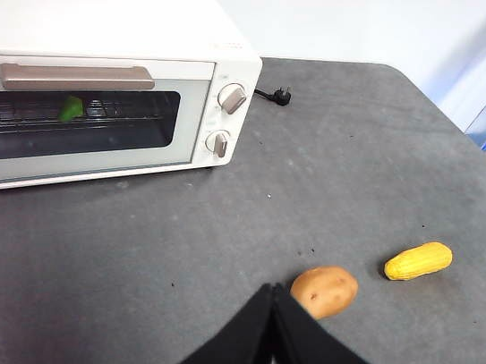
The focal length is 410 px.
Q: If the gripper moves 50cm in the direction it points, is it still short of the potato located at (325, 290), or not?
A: Nope.
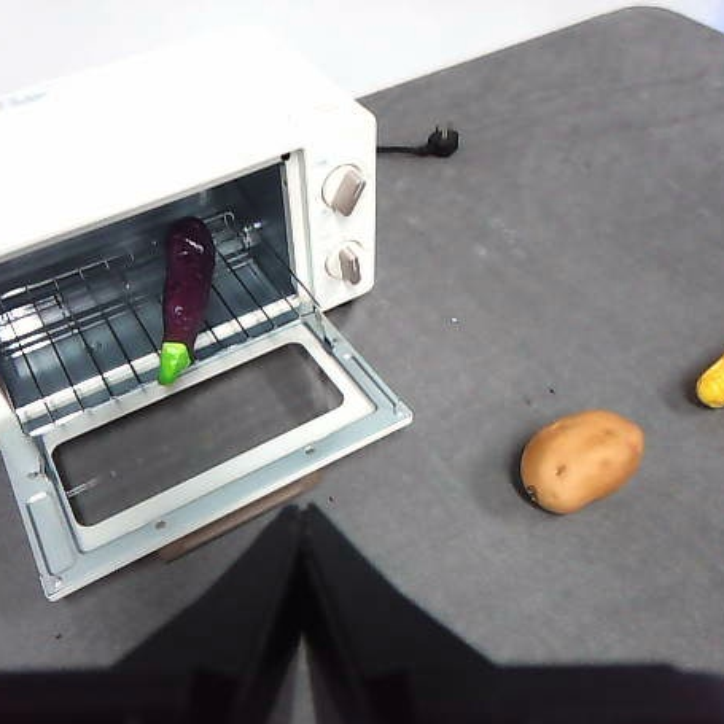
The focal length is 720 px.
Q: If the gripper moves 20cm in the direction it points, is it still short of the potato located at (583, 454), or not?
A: Yep.
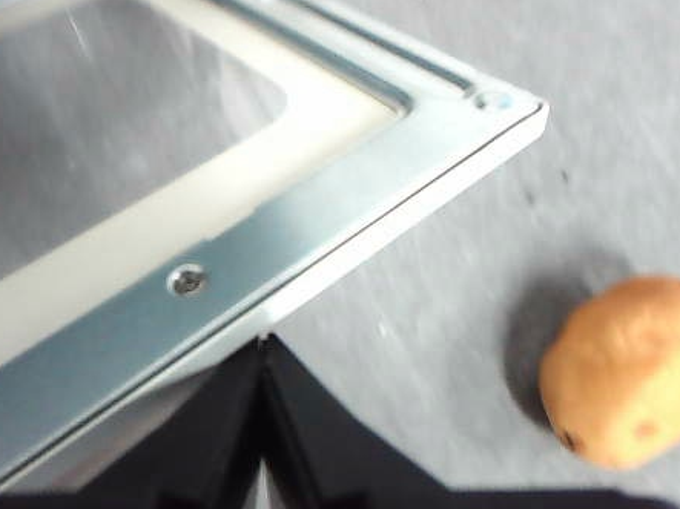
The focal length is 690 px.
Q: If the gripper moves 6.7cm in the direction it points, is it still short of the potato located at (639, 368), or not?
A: Yep.
